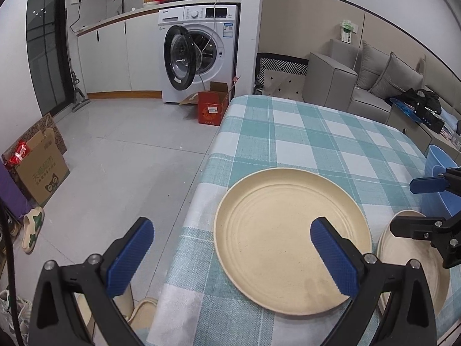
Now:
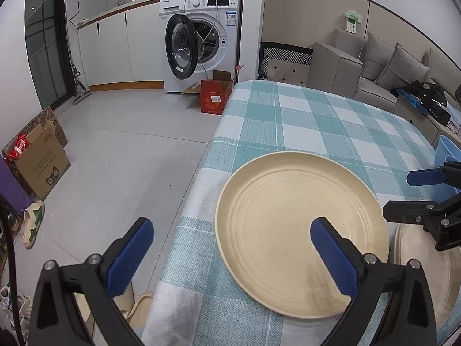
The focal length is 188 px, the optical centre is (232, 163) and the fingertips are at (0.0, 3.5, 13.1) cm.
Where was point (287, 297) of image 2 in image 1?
[278, 297]
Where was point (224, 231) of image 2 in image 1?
[221, 240]
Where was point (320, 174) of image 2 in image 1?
[310, 188]
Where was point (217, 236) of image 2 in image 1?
[216, 244]
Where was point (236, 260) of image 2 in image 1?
[233, 265]
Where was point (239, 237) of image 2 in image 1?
[234, 244]
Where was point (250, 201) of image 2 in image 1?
[244, 213]
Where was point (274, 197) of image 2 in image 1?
[267, 210]
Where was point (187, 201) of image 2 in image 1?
[188, 213]
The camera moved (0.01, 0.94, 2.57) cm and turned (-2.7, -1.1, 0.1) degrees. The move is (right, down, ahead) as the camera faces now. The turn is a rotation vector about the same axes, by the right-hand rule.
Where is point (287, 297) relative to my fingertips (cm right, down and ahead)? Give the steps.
In image 1: (278, 297)
Lens distortion: too large to triangulate
Estimated depth ≈ 12.8 cm
Right of the camera ≈ 4.7 cm
Down from the camera ≈ 11.6 cm
From the fingertips = (right, down, depth) − fingertips = (4.7, 11.6, 12.8) − (0.0, 3.5, 13.1) = (4.7, 8.1, -0.3) cm
Between the fingers? no
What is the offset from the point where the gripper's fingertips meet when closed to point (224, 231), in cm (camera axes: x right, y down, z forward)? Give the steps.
In image 1: (221, 240)
Lens distortion: small
Corrected for the turn = (221, 240) rotated by (2.7, 1.1, -0.1) degrees = (225, 230)
Disparity in x = 225 − 224 = 1 px, too small to triangulate
Estimated depth ≈ 16.7 cm
Right of the camera ≈ -0.7 cm
Down from the camera ≈ 6.3 cm
From the fingertips = (right, down, depth) − fingertips = (-0.7, 6.3, 16.7) − (0.0, 3.5, 13.1) = (-0.7, 2.8, 3.6) cm
Between the fingers? no
